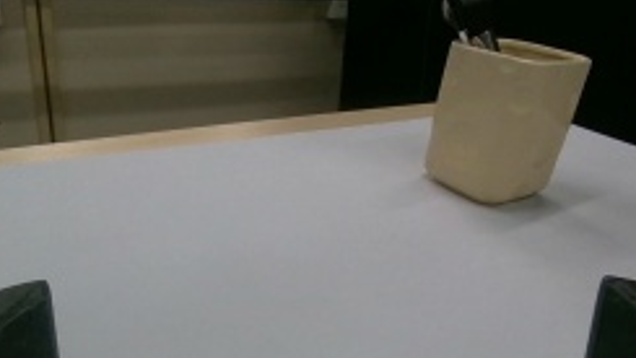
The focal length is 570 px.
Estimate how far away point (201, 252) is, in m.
0.340
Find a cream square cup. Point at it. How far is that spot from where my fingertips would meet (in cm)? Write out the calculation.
Where the fingertips would meet: pixel (313, 302), depth ≈ 11.4 cm
Cream square cup: pixel (510, 89), depth ≈ 38.7 cm
Ahead = object depth − fingertip depth = 38.7 − 11.4 = 27.3 cm
Right of the fingertips ≈ 15.9 cm
Down from the fingertips ≈ -12.9 cm
Total distance = √(ahead² + right² + down²) = √(27.3² + 15.9² + (-12.9)²) = 34.1 cm
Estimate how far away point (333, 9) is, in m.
1.797
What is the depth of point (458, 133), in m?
0.428
